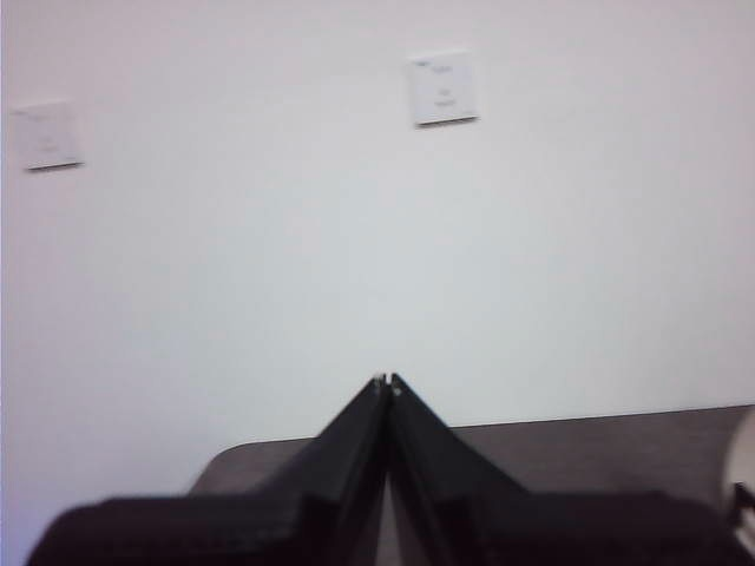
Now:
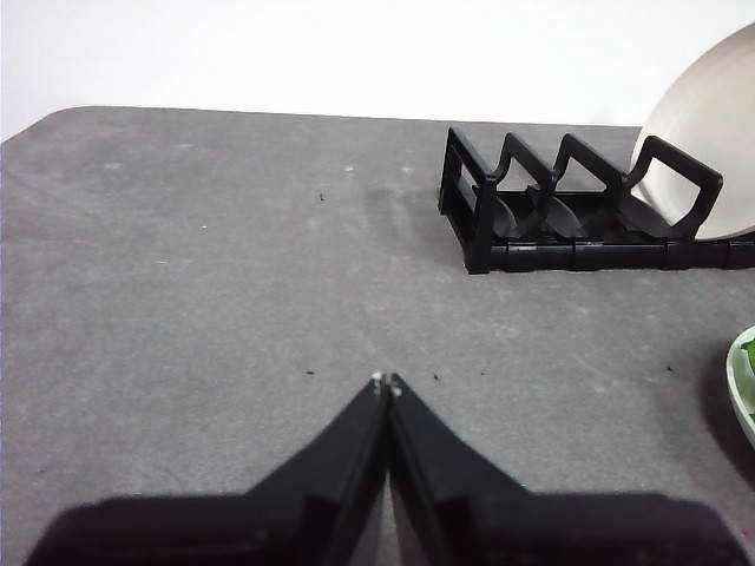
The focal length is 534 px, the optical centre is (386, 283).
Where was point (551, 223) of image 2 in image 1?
out of view
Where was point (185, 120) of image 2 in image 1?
hidden
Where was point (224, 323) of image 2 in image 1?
out of view
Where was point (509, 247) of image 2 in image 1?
out of view
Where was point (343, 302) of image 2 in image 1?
out of view
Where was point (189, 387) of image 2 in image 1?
out of view
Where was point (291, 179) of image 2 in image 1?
hidden
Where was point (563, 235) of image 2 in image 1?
out of view
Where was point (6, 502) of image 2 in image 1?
out of view
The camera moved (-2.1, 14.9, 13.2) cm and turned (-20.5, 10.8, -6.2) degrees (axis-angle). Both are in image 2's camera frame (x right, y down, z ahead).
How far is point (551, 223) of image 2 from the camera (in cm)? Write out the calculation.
In image 1: out of view, so can't triangulate
Estimated depth ≈ 44.8 cm
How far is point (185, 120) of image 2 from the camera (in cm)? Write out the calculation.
In image 1: hidden, so can't triangulate
Estimated depth ≈ 66.8 cm
